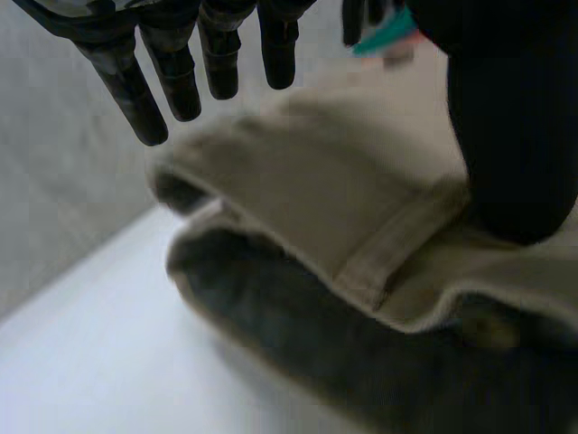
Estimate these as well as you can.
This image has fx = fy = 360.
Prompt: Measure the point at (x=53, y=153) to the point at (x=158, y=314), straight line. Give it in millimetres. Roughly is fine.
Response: 399 millimetres

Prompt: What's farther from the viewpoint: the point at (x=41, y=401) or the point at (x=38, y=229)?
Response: the point at (x=38, y=229)

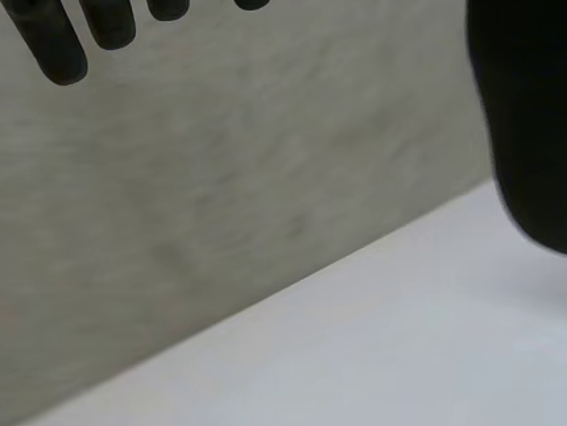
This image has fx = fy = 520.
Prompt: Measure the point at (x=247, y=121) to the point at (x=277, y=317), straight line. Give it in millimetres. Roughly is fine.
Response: 254 millimetres

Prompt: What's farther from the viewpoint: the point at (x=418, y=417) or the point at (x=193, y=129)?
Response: the point at (x=193, y=129)

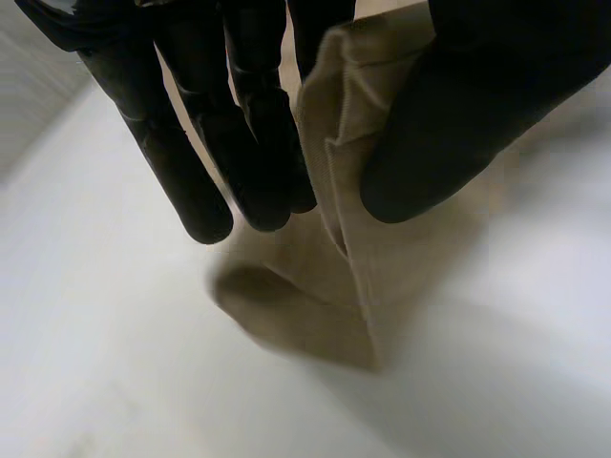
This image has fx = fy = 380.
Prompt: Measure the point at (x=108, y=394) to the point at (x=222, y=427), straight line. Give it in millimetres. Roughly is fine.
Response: 98 millimetres

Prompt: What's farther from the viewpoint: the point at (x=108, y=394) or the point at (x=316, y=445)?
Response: the point at (x=108, y=394)

